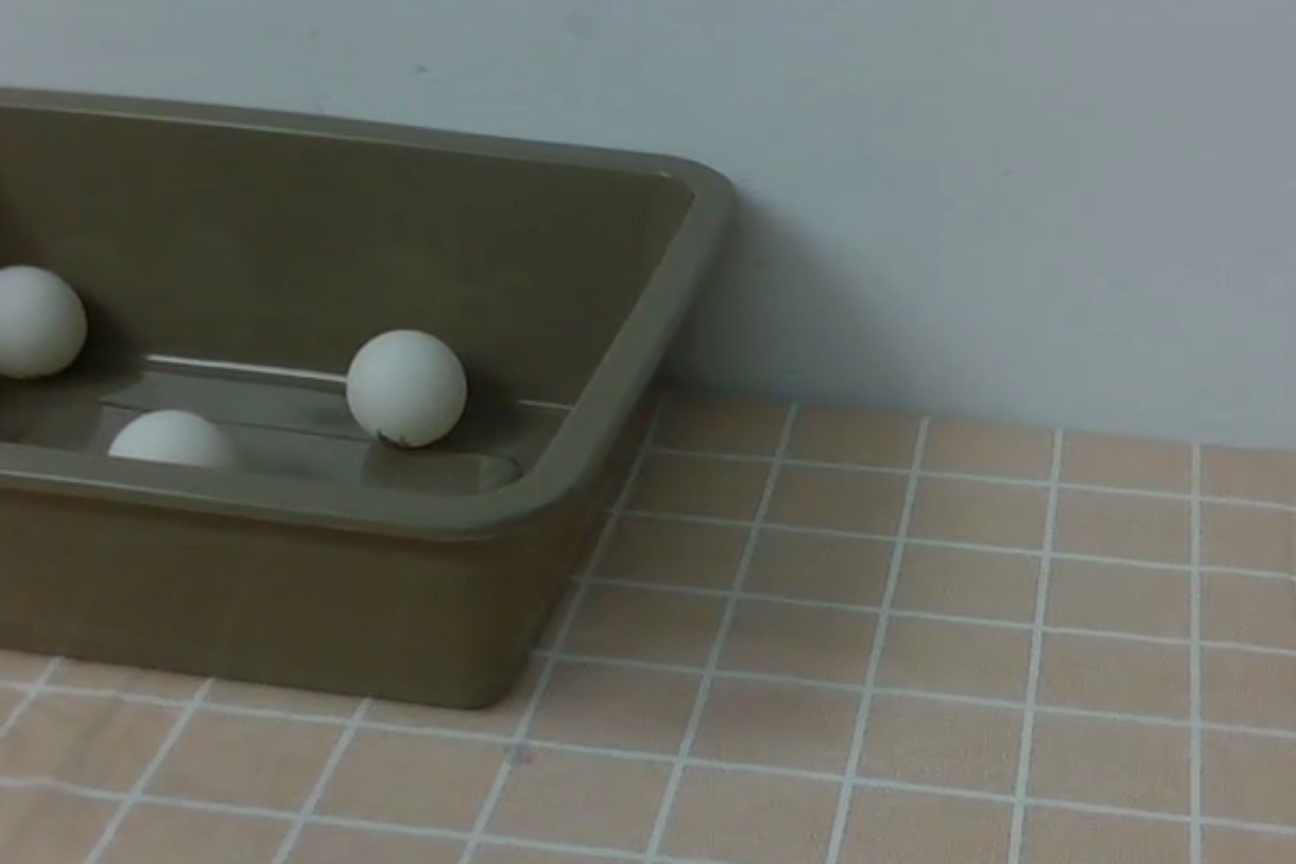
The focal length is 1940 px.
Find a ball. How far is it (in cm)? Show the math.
Position in the image: (28, 320)
Endpoints: (25, 266), (25, 378)
Apparent size = 378 - 266 = 112 px
True size: about 3.9 cm
Depth = focal length * true size / apparent size = 1940 * 3.9 / 112 = 67.6 cm
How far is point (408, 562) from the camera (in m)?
0.51
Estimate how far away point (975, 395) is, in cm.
69.9
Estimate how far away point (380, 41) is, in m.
0.66
